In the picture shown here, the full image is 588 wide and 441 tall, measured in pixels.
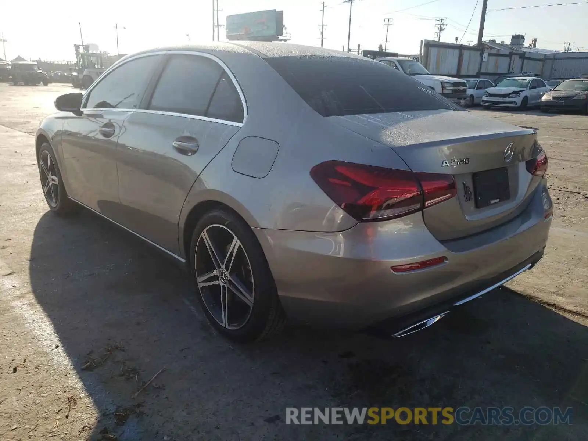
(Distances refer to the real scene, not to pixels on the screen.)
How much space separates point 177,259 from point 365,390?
143cm

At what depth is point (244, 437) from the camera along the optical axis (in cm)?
199

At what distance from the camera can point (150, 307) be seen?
121 inches

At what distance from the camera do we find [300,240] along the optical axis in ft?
6.79

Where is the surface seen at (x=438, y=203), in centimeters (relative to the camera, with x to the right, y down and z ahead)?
(63, -8, 201)

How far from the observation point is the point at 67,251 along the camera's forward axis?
395cm

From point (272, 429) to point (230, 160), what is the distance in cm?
131

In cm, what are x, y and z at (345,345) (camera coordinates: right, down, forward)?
(30, 73, 268)

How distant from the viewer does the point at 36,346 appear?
2596 mm

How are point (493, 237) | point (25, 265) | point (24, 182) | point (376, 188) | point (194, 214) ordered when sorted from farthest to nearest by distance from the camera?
point (24, 182) > point (25, 265) > point (194, 214) > point (493, 237) > point (376, 188)

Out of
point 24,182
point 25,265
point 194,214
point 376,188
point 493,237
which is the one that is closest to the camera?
point 376,188

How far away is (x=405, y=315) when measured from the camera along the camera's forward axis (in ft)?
6.72

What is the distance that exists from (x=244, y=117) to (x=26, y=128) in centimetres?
1175

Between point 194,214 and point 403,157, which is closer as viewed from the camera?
point 403,157

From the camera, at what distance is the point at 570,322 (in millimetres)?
2898

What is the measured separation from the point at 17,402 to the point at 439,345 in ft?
7.27

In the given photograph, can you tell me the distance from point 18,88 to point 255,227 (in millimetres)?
39531

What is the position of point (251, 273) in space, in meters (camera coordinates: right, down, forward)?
(-0.22, 0.27, 2.39)

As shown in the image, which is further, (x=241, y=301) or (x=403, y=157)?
(x=241, y=301)

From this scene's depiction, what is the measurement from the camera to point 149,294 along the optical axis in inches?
128

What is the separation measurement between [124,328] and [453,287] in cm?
192

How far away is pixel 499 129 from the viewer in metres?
2.43

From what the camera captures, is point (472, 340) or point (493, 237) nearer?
point (493, 237)
